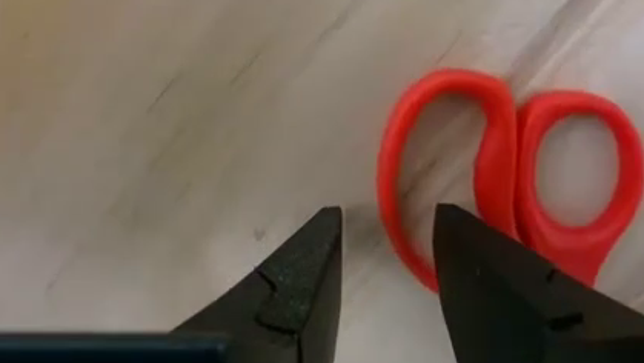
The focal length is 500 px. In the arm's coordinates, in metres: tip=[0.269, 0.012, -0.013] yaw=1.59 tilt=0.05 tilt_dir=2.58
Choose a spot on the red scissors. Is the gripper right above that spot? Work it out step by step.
Red scissors: at (512, 174)
Going straight down, the gripper lands at: (389, 224)
Gap right in the picture ≈ 0.025 m
Gap up in the picture ≈ 0.012 m
Picture right, in the arm's axes = (cos(yaw), sin(yaw)) = (cos(1.59), sin(1.59)) = (-0.019, 1.000)
Picture up, in the arm's axes = (-sin(yaw), cos(yaw)) = (-1.000, -0.019)
Move = gap right · picture right + gap up · picture up = 0.025 · (-0.019, 1.000) + 0.012 · (-1.000, -0.019) = (-0.012, 0.025) m
Goal = tip + move = (0.269, 0.012) + (-0.012, 0.025) = (0.257, 0.037) m
Length of the move = √((-0.012)² + 0.025²) = 0.028 m
Lined up (within 0.02 m)? 0.028 ≥ 0.02, so no
